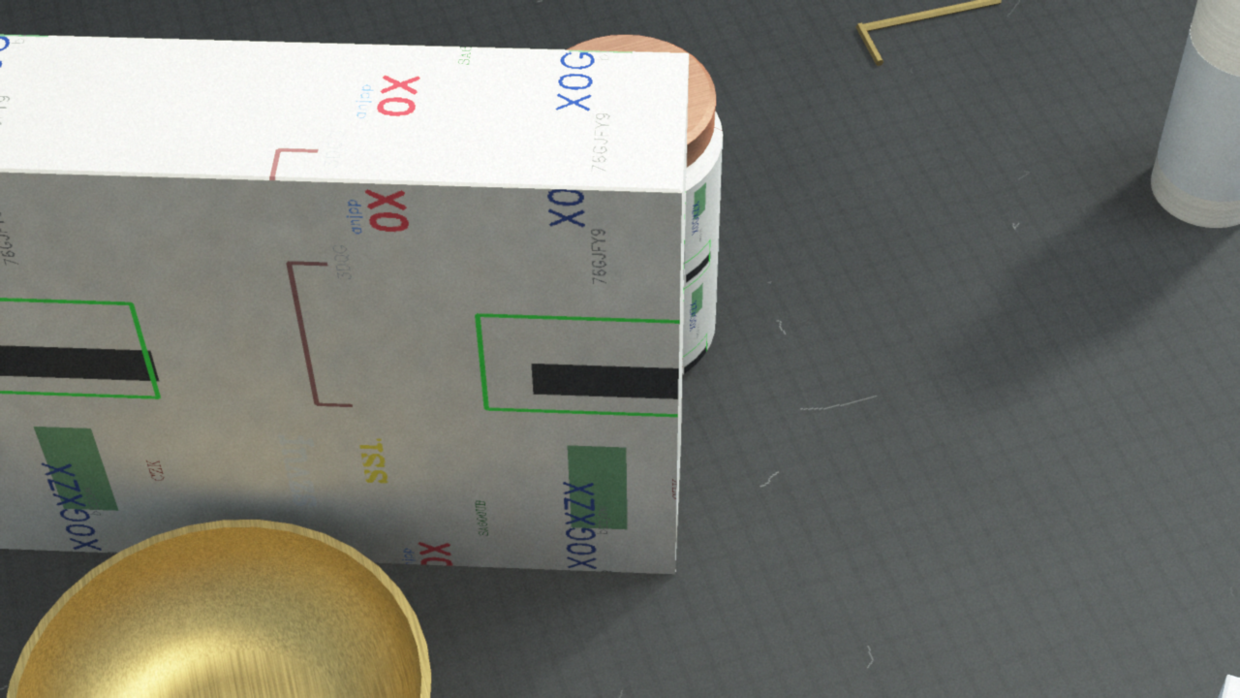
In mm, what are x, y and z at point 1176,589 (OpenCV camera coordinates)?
(191, 83, 718)

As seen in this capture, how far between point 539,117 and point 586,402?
0.101 meters

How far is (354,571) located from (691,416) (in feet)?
0.483

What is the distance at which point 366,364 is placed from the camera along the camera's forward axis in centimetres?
64.2

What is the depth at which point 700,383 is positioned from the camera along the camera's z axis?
2.552 ft

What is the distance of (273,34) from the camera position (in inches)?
35.58

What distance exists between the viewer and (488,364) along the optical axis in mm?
639

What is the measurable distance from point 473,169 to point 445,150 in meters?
0.011

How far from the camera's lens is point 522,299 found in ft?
2.017

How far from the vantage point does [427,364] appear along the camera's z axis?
0.641m

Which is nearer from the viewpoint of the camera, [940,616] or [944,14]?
[940,616]

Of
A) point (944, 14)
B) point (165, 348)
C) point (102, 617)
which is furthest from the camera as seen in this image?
point (944, 14)

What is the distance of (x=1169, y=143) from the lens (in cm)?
81.3

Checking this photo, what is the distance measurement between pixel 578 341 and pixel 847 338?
190 millimetres

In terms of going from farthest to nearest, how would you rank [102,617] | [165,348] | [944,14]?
[944,14] > [102,617] > [165,348]

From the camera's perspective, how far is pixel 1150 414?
2.515ft

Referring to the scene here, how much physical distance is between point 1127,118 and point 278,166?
0.418 meters

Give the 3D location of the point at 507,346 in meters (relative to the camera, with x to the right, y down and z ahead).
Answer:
(-0.034, -0.001, 0.632)

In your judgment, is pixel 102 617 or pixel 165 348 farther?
pixel 102 617

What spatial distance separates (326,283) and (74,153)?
0.081 m

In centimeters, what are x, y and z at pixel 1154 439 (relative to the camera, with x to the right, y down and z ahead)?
(19.4, 3.3, 75.9)

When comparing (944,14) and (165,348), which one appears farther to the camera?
(944,14)

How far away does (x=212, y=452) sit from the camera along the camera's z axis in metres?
0.682
